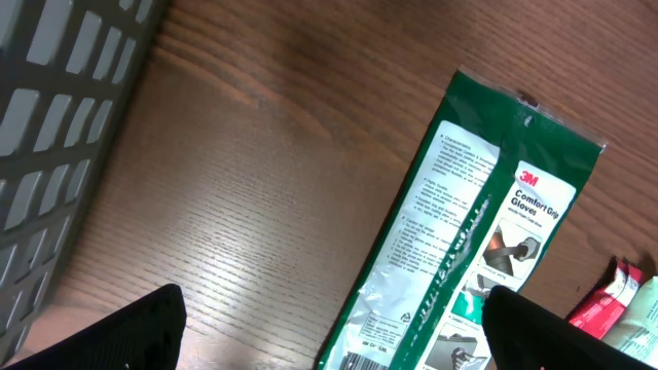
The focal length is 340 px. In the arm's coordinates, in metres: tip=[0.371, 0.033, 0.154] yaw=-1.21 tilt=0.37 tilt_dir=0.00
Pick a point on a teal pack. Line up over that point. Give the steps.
Teal pack: pixel (501, 169)
Going straight down, the gripper lands at: (301, 207)
Offset right in the image ≈ 0.152 m
Offset up in the image ≈ 0.030 m
Image right, in the arm's axes = (cos(yaw), sin(yaw)) = (cos(-1.21), sin(-1.21)) = (0.353, -0.936)
Image up, in the arm's axes = (-sin(yaw), cos(yaw)) = (0.936, 0.353)
Move = offset right × image right + offset up × image up = 0.152 × (0.353, -0.936) + 0.030 × (0.936, 0.353) = (0.082, -0.132) m
Target = tip + move = (0.371, 0.033) + (0.082, -0.132) = (0.453, -0.099) m
Distance to move = √(0.082² + (-0.132)²) = 0.155 m
Already lined up (within 0.02 m)? 0.155 ≥ 0.02, so no
